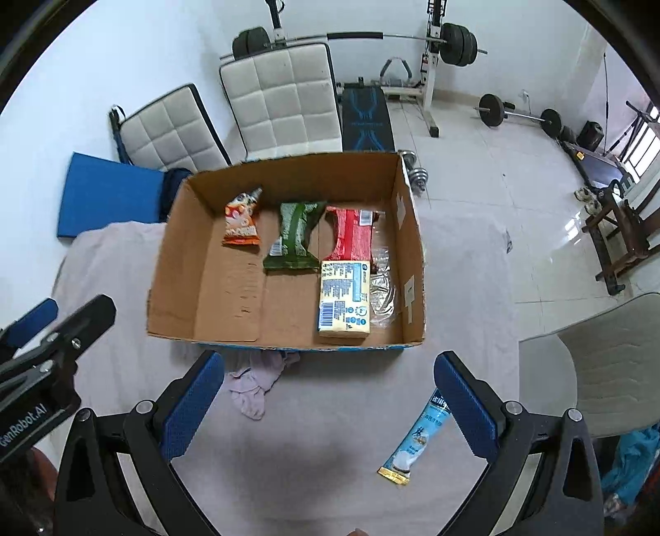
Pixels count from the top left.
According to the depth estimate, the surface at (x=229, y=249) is 15.2 inches from the camera.
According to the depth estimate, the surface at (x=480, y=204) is 45.9 inches from the camera.
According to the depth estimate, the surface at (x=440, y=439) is 10.3 inches from the camera.
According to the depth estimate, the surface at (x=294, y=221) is 13.2 inches from the camera.
